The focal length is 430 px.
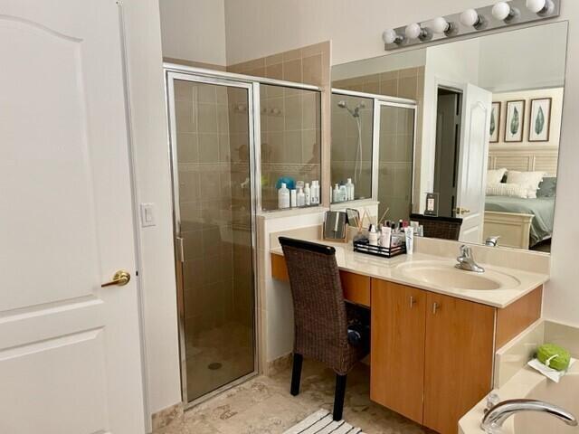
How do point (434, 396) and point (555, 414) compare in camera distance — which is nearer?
point (555, 414)

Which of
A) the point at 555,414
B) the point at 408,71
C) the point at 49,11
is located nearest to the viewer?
the point at 555,414

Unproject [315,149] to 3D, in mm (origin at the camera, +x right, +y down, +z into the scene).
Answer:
(179, -467, 2979)

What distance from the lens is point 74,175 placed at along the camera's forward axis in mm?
1731

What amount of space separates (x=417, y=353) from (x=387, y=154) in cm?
123

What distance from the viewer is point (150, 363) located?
224 cm

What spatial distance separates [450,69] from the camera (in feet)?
7.54

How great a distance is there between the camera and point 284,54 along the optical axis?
3.08m

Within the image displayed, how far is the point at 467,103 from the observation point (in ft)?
7.38

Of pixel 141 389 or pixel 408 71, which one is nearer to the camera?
pixel 141 389

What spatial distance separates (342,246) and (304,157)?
68 centimetres

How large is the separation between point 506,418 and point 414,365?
553 mm

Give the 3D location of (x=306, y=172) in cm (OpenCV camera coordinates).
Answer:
(12, -31, 299)

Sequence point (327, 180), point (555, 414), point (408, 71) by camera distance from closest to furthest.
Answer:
point (555, 414), point (408, 71), point (327, 180)

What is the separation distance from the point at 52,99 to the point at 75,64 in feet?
0.55

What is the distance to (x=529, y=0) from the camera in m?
1.92

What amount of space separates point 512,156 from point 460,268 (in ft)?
2.00

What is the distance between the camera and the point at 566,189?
1.97m

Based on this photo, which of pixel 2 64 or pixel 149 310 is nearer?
pixel 2 64

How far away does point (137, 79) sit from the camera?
80.1 inches

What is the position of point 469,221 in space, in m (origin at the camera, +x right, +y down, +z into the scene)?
(0.98, 0.03, 2.33)

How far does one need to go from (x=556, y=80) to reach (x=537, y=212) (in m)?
0.61

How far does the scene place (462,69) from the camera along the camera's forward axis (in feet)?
7.37
